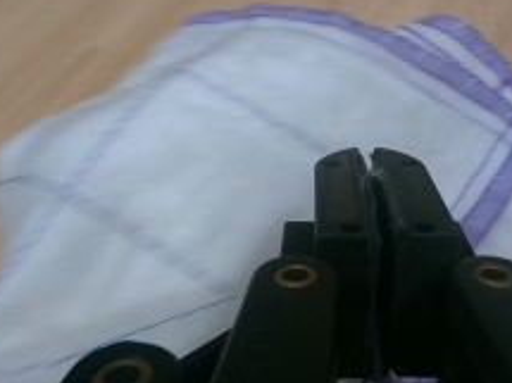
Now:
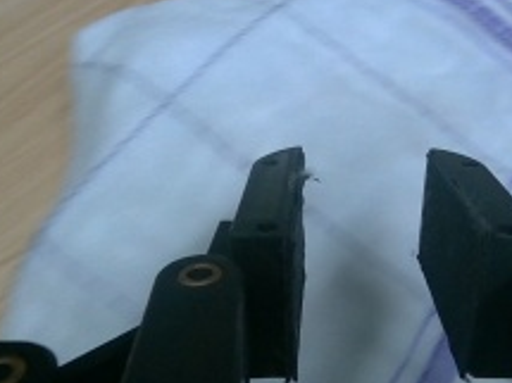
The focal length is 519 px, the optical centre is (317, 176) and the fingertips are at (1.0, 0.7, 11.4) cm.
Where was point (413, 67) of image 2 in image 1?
[328, 115]
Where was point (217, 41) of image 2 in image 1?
[114, 116]
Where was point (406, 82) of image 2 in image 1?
[321, 132]
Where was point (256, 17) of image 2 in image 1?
[156, 84]
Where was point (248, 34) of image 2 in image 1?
[149, 103]
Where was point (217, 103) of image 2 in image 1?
[120, 185]
